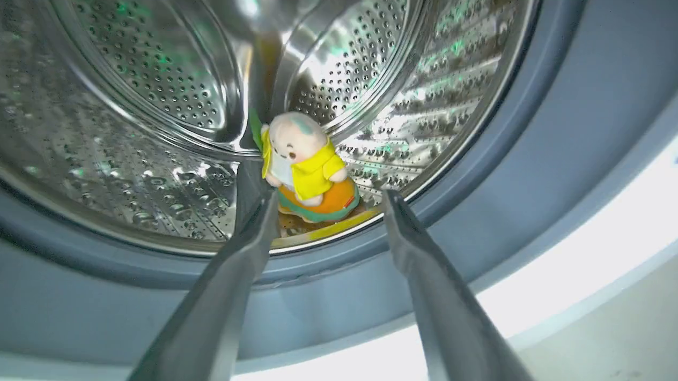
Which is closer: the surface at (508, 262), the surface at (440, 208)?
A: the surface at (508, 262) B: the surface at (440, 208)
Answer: A
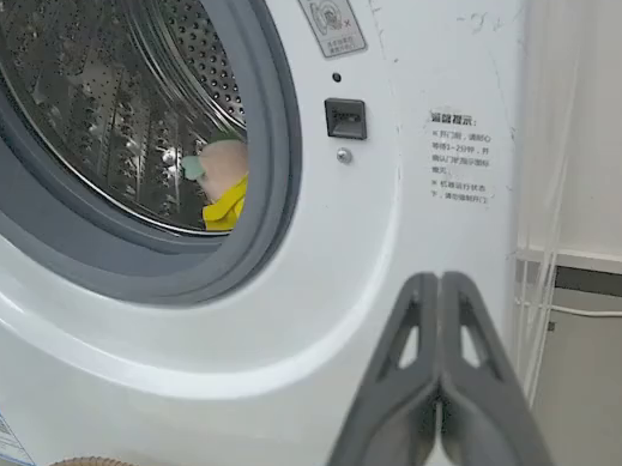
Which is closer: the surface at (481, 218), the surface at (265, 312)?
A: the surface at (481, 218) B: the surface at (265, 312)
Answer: A
